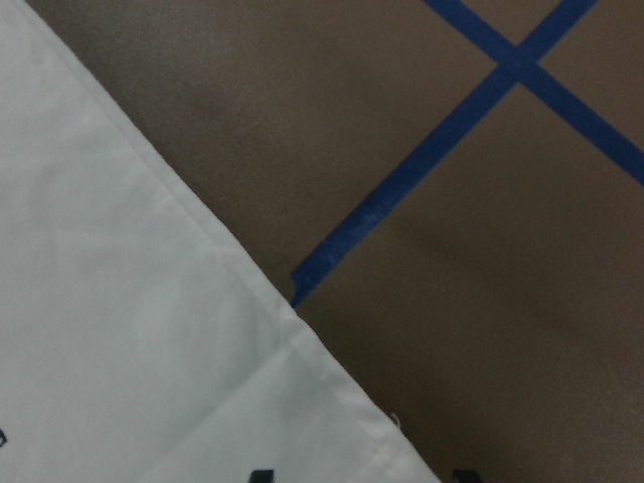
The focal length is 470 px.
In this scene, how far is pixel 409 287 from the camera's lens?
0.166 meters

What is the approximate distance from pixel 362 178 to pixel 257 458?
0.347 feet

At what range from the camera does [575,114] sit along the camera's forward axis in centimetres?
17.3

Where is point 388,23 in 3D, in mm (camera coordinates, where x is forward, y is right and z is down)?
(184, 26, -86)

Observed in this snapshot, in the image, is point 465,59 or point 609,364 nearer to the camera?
point 609,364

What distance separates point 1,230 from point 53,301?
0.036m

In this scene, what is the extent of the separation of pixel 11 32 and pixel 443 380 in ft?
0.724

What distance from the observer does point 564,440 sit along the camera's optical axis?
0.155 meters

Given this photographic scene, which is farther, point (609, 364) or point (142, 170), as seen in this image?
point (142, 170)

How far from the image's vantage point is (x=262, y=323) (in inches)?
6.56

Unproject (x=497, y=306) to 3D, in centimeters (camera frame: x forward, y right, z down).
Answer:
(16.3, 6.1, 2.3)

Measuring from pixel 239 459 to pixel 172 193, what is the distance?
3.89 inches

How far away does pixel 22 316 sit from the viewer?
0.566 ft

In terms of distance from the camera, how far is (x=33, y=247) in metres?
0.176

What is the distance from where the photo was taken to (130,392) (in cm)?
16.6

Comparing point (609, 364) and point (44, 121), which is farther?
point (44, 121)

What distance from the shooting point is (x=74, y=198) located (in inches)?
7.04

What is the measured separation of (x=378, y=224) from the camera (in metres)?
0.171

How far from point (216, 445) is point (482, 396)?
9.3 centimetres

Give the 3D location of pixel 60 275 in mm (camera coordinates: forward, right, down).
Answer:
(174, -98, 13)

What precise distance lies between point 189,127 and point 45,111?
60 millimetres
